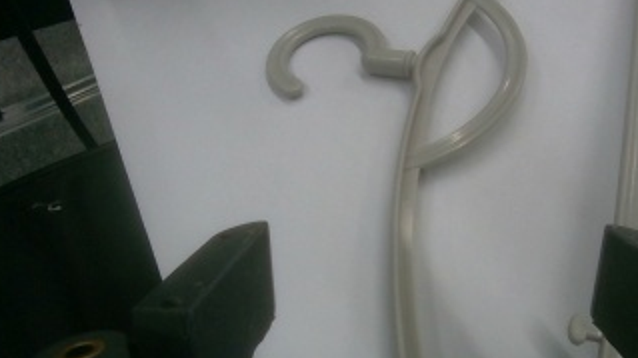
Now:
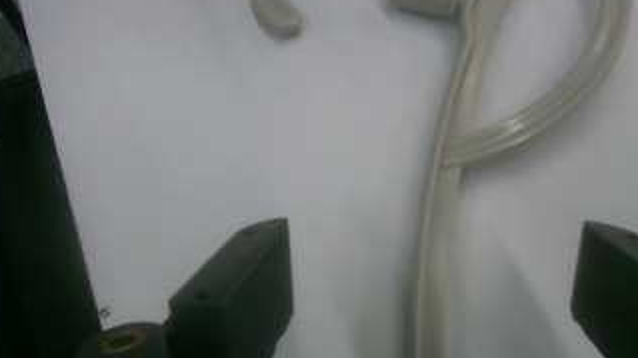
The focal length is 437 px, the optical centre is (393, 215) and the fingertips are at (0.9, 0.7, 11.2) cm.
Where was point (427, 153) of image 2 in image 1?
[395, 163]
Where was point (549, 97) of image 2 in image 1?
[478, 116]
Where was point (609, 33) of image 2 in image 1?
[513, 74]
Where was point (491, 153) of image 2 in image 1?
[441, 156]
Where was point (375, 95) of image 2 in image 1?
[356, 131]
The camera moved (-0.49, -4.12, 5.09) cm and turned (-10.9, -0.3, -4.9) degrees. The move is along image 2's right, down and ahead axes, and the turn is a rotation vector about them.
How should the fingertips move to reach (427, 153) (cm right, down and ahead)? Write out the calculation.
Match in image 1: (395, 163)
Lens distortion: small
Without the rotation = (395, 163) rotated by (10.9, 0.3, 4.9) degrees = (406, 76)
Shift in y = 76 − 153 = -77 px
Pixels from centre = 76 − 215 = -139 px
Depth = (focal length × move down − pixels from centre × move ahead) ÷ shift = (437 × (-4.12) − (-139) × 5.09) ÷ (-77) = (-1800.44 − (-707.51)) ÷ (-77) = -1092.93 ÷ (-77) = 14.2 cm
Right of the camera = (x − centre x) × depth ÷ focal length = (427 − 393) × 14.2 ÷ 437 = 1.1 cm
Down from the camera = (y − centre y) × depth ÷ focal length = (153 − 215) × 14.2 ÷ 437 = -2.0 cm
From the fingertips = (right, down, depth) − fingertips = (1.1, -2.0, 14.2) − (0.9, 0.7, 11.2) = (0.2, -2.7, 3.0) cm
Would the fingertips close on that exact spot? no
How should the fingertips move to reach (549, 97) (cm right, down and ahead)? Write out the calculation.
Match in image 1: (478, 116)
Lens distortion: small
Without the rotation = (478, 116) rotated by (10.9, 0.3, 4.9) degrees = (498, 32)
Shift in y = 32 − 97 = -65 px
Pixels from centre = 32 − 215 = -183 px
Depth = (focal length × move down − pixels from centre × move ahead) ÷ shift = (437 × (-4.12) − (-183) × 5.09) ÷ (-65) = (-1800.44 − (-931.47)) ÷ (-65) = -868.97 ÷ (-65) = 13.4 cm
Right of the camera = (x − centre x) × depth ÷ focal length = (549 − 393) × 13.4 ÷ 437 = 4.8 cm
Down from the camera = (y − centre y) × depth ÷ focal length = (97 − 215) × 13.4 ÷ 437 = -3.6 cm
From the fingertips = (right, down, depth) − fingertips = (4.8, -3.6, 13.4) − (0.9, 0.7, 11.2) = (3.9, -4.3, 2.2) cm
Would the fingertips close on that exact spot? no
